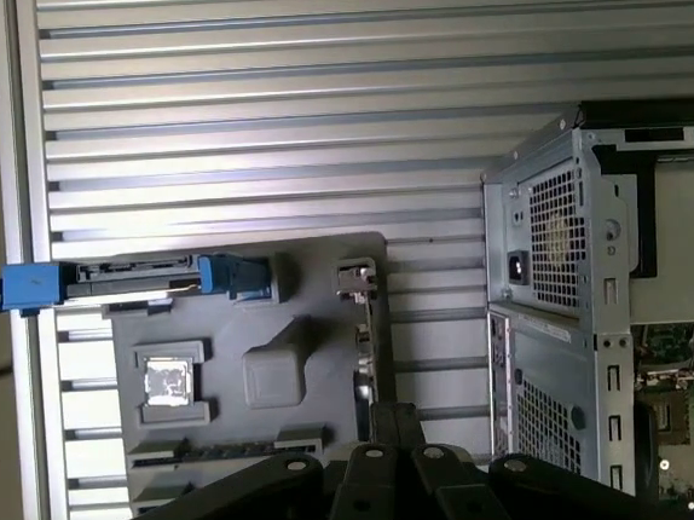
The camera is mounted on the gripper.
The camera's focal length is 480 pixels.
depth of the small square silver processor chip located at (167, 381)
Approximately 36.1 centimeters.
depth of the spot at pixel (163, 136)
Approximately 38.0 centimeters.
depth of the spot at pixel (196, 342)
Approximately 36.2 centimeters.
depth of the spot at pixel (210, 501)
Approximately 9.1 centimeters.
